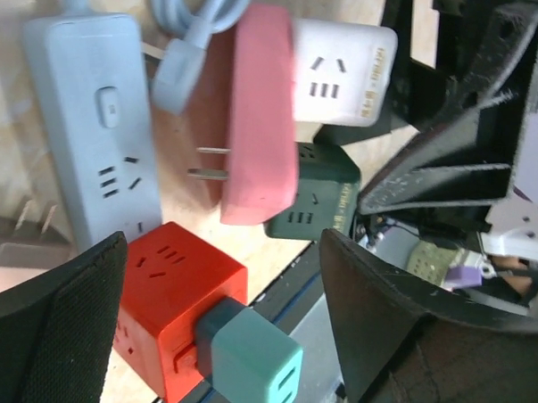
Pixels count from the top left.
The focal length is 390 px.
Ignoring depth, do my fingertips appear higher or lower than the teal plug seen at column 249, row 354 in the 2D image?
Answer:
Higher.
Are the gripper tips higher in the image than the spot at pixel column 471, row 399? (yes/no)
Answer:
Yes.
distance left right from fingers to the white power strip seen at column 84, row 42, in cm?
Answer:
Left 5.7 cm.
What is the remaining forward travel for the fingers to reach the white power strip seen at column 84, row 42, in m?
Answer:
0.063 m.
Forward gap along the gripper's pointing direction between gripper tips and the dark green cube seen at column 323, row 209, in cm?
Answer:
5.7 cm.
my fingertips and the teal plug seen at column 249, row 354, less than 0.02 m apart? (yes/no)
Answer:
No.
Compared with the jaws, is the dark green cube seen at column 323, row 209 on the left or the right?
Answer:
Right.
